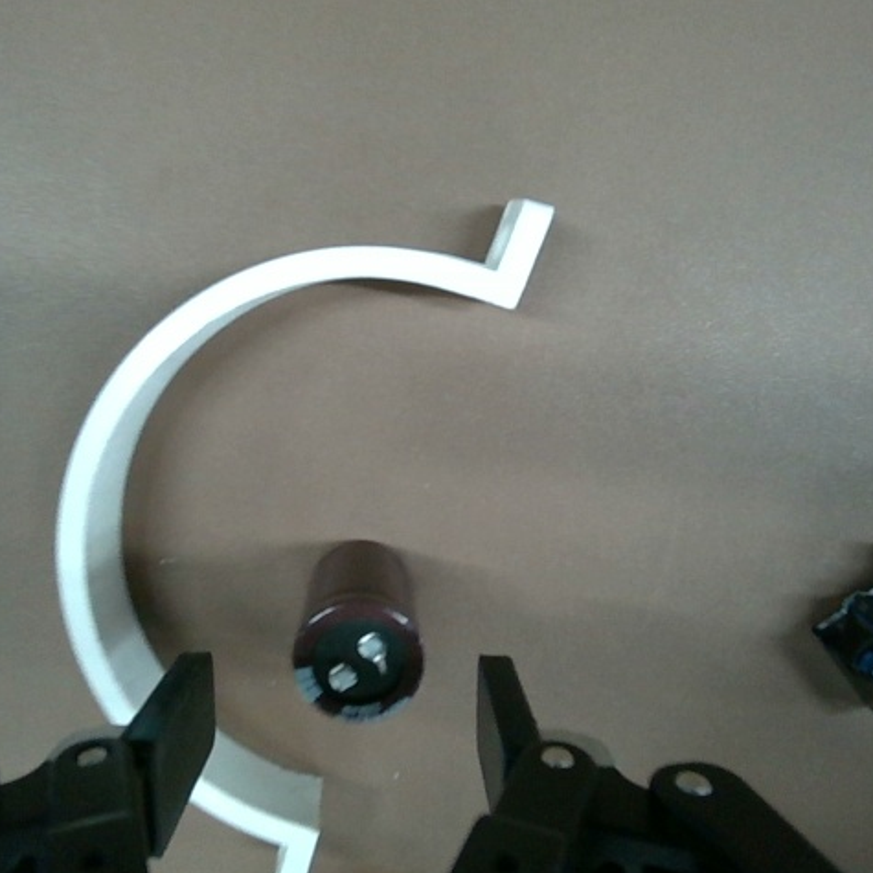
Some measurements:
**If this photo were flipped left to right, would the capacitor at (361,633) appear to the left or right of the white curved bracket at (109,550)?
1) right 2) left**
2

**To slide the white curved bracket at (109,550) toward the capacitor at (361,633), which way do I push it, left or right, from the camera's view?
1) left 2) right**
2

